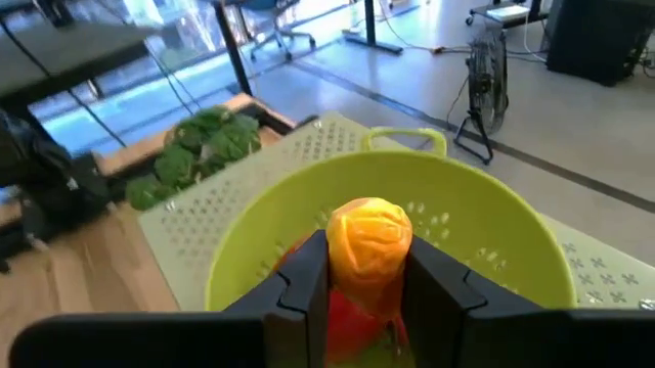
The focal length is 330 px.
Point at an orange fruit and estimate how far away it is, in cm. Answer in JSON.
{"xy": [369, 225], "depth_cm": 8.8}
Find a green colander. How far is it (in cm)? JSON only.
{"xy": [469, 215], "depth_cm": 18.2}
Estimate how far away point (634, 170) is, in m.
1.605
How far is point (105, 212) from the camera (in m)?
0.542
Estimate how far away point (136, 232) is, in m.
0.501
